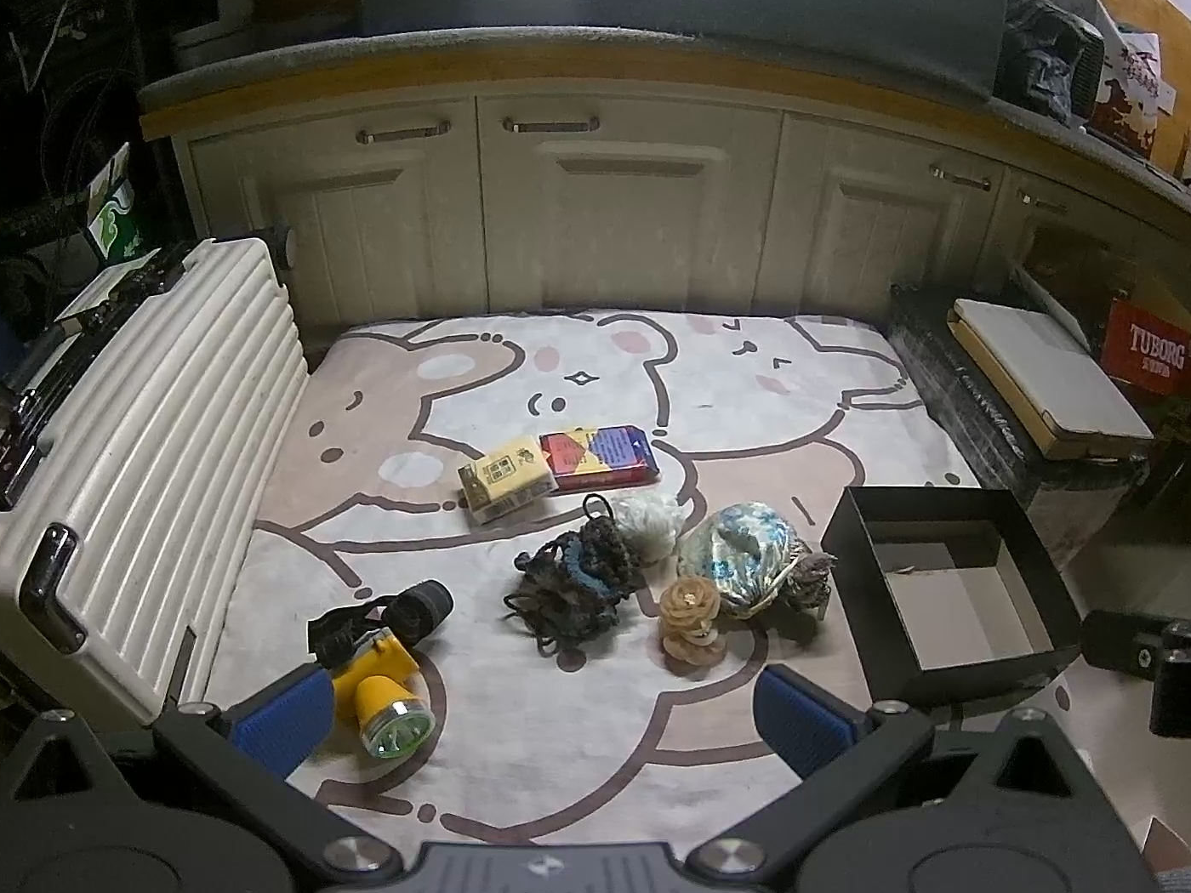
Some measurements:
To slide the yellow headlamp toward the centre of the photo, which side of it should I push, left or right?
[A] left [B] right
A
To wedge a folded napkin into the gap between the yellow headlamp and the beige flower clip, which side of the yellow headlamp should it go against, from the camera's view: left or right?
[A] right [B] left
A
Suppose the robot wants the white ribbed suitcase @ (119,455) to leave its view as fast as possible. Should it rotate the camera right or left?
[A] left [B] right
B
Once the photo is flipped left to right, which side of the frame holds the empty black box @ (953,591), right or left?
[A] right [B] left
B
